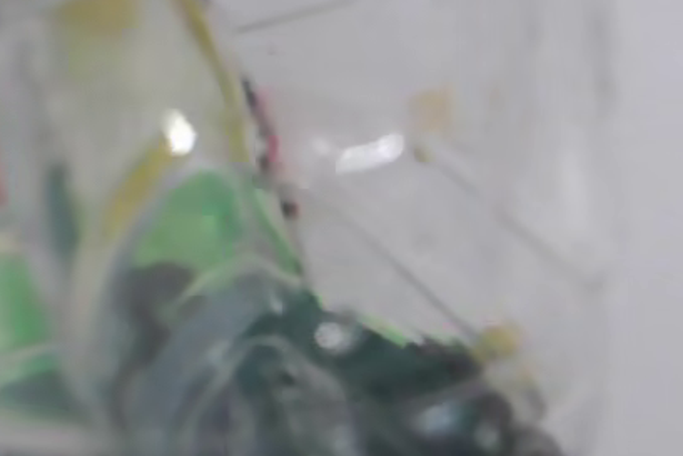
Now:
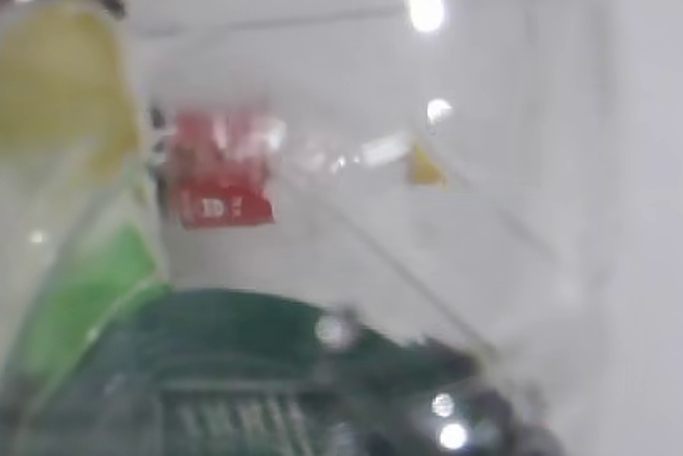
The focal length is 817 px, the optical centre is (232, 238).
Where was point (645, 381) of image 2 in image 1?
[663, 316]
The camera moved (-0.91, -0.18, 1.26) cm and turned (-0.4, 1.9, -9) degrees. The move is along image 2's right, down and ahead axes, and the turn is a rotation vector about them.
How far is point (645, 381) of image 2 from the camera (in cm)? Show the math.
Match in image 1: (663, 316)
Lens distortion: small
Corrected for the turn = (663, 316) rotated by (0.4, -1.9, 9) degrees = (612, 372)
Parallax in x = 612 - 645 = -33 px
Pixels from centre = 612 - 232 = 380 px
Depth = (focal length * move right - pixels from centre * move ahead) / parallax = (817 * (-0.91) - 380 * 1.26) / (-33) = (-743.47 - 478.8) / (-33) = -1222.27 / (-33) = 37.0 cm
